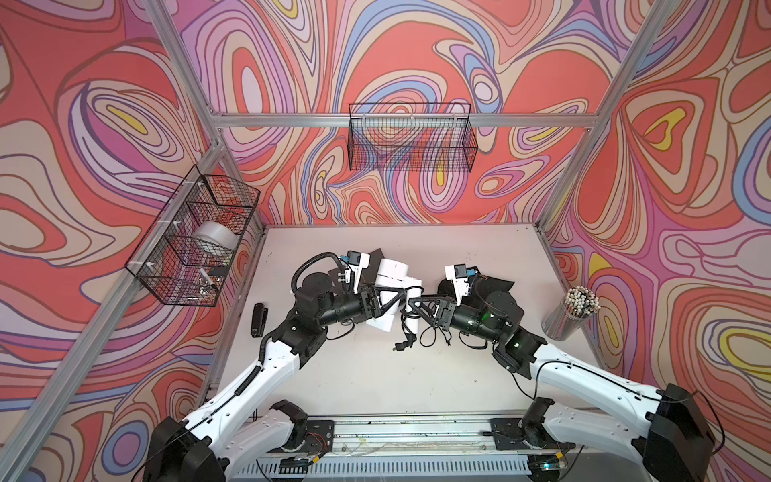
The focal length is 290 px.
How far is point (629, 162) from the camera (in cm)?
81.0
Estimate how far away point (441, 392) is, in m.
0.82
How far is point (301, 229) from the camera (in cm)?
124.6
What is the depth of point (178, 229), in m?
0.73
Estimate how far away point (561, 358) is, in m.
0.53
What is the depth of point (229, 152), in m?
0.98
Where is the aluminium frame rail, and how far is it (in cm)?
(219, 119), 89.1 cm
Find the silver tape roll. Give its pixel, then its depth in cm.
(210, 230), 77.1 cm
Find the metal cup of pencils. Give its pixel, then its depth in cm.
(579, 303), 78.4 cm
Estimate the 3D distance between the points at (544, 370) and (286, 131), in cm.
96.0
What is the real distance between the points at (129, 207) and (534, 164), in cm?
117.8
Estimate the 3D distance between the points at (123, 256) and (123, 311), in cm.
11.0
